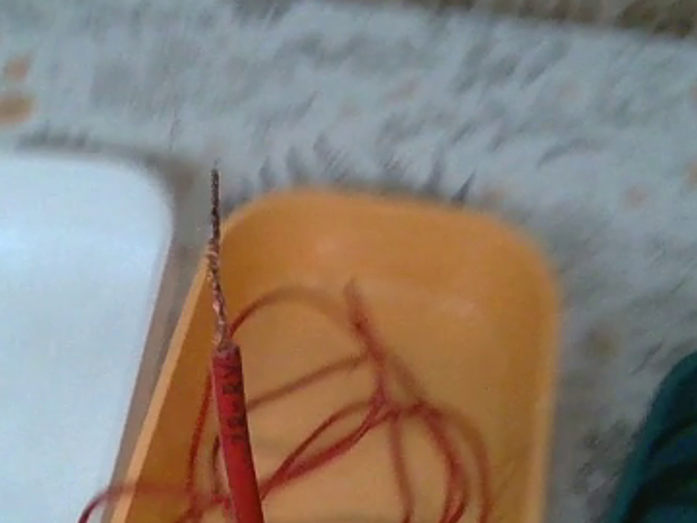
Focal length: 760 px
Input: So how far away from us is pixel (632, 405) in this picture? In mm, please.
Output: About 389 millimetres
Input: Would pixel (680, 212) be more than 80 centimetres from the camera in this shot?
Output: No
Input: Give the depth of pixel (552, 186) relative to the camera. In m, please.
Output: About 0.463 metres
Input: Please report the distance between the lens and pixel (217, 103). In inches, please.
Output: About 19.6 inches
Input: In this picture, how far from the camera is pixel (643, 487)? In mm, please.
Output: About 361 millimetres
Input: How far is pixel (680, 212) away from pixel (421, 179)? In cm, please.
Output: About 14.5 centimetres
